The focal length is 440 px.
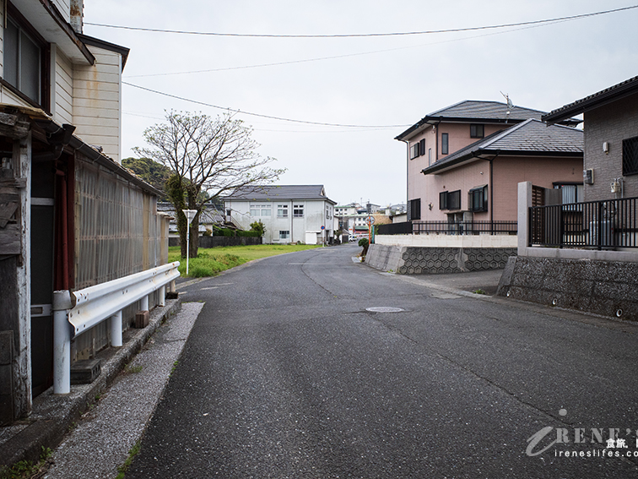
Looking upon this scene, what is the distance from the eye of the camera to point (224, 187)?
26908 millimetres

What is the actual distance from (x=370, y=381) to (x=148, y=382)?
221cm

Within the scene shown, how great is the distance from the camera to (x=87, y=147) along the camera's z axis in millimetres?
3931

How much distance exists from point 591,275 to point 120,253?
850cm

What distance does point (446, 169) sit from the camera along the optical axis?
933 inches

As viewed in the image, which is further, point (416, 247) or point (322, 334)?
point (416, 247)

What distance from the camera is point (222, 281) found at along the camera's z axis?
15.8 m

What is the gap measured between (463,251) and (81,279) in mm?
16198

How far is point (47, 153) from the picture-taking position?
3.56 meters

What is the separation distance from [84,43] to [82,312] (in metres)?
8.70

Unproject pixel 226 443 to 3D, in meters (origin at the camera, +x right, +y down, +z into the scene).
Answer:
(-0.65, 1.44, 3.13)

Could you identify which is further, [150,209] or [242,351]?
[150,209]

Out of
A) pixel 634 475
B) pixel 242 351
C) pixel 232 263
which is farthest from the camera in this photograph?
pixel 232 263

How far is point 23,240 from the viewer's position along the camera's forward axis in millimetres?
3177

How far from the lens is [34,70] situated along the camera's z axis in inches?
331

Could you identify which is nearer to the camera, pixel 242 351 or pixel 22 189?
pixel 22 189

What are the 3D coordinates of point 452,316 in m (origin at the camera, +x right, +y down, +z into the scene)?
(2.44, 1.40, 8.05)

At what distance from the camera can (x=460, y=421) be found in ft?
11.3

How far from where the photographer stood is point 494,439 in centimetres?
312

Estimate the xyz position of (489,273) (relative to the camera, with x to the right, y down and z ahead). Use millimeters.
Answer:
(6533, 1289, 16865)

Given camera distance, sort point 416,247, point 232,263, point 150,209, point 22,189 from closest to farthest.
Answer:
point 22,189 < point 150,209 < point 416,247 < point 232,263

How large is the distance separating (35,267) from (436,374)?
3.88 m

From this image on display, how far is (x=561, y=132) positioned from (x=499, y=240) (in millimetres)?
7892
